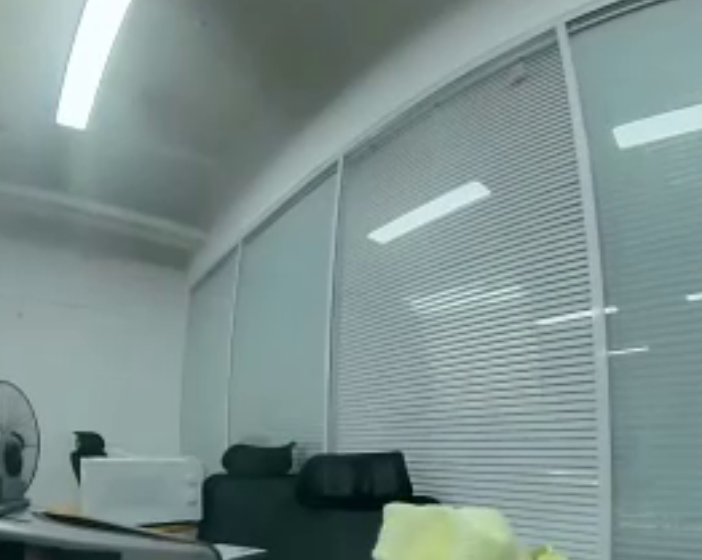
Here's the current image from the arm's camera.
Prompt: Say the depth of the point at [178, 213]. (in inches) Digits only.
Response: 146.0

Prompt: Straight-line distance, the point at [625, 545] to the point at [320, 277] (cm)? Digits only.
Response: 165.7

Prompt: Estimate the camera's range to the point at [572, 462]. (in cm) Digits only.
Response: 78.2

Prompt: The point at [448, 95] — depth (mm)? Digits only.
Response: 1663

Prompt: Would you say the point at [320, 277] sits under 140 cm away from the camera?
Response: no

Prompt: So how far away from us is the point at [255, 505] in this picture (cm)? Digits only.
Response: 131.9

